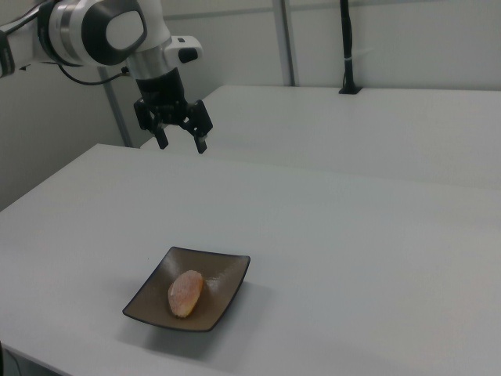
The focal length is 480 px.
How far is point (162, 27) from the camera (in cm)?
76.8
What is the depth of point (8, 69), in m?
0.68
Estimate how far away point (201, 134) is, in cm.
85.9
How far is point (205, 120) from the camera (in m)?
0.86
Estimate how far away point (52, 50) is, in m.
0.71
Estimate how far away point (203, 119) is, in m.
0.85
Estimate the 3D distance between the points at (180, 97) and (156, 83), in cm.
5.3
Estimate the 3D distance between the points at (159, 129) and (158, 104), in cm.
10.5
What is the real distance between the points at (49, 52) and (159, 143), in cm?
27.3
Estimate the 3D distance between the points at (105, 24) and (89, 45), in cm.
3.6
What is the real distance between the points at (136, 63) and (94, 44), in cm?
11.3
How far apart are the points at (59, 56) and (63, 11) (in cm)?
6.7
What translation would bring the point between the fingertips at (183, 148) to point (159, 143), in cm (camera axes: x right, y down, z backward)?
-4.8, -1.0, -0.5
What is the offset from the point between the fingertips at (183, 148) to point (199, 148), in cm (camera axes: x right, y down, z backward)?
3.4, 0.3, 3.7
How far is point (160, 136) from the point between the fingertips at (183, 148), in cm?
5.1
